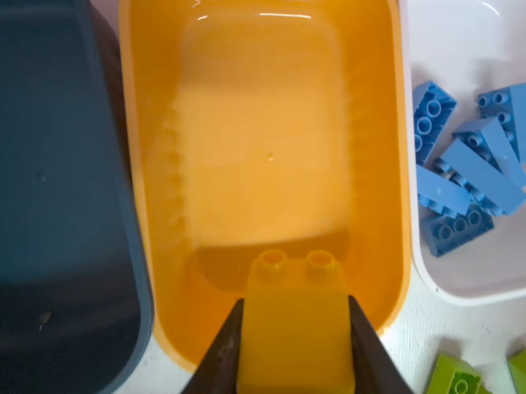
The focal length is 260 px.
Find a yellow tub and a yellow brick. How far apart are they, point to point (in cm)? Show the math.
Yellow tub: pixel (372, 98), depth ≈ 19.3 cm
Yellow brick: pixel (295, 333), depth ≈ 7.3 cm
Offset in the image plane ≈ 10.7 cm
Depth offset = 19.3 − 7.3 = 12.0 cm
Distance = √(offset in the image plane² + depth offset²) = √(10.7² + 12.0²) = 16.1 cm
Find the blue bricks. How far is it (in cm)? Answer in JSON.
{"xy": [482, 163], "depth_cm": 20.7}
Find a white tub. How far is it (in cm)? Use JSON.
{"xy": [502, 17], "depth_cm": 24.4}
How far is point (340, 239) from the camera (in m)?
0.230
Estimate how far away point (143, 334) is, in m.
0.142
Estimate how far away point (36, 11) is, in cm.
18.1
